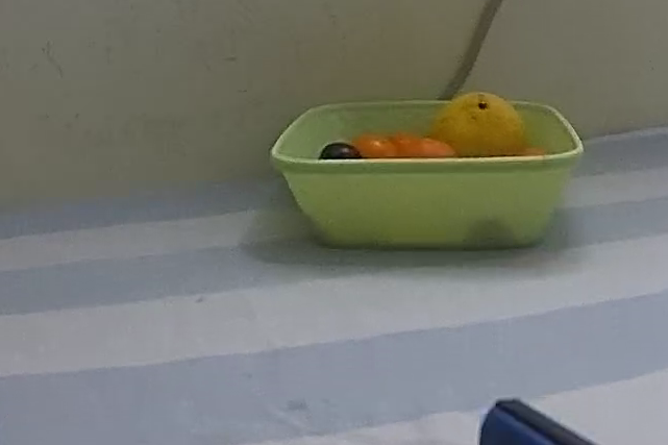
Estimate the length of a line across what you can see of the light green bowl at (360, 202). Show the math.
True span ≈ 15.5 cm
Edges: (281, 174), (570, 174)
Span in pixels = 570 - 281 = 289 px
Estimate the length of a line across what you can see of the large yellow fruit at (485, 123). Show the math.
True span ≈ 6.0 cm
Edges: (432, 125), (523, 123)
Span in pixels = sqrt((523 - 432)^2 + (125 - 123)^2) = 91 px
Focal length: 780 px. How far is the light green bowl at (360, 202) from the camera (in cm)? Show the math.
Distance from the camera = focal length * true span / span in pixels = 780 * 15.5 / 289 = 41.8 cm
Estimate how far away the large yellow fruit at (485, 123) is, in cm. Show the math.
Distance from the camera = focal length * true span / span in pixels = 780 * 6.0 / 91 = 51.4 cm
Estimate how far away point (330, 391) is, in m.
0.30
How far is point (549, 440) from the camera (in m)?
0.12
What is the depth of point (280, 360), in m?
0.33
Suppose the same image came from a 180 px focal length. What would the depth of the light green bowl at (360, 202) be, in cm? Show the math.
Distance from the camera = focal length * true span / span in pixels = 180 * 15.5 / 289 = 9.7 cm
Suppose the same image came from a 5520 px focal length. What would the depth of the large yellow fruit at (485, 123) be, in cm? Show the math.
Distance from the camera = focal length * true span / span in pixels = 5520 * 6.0 / 91 = 364.0 cm
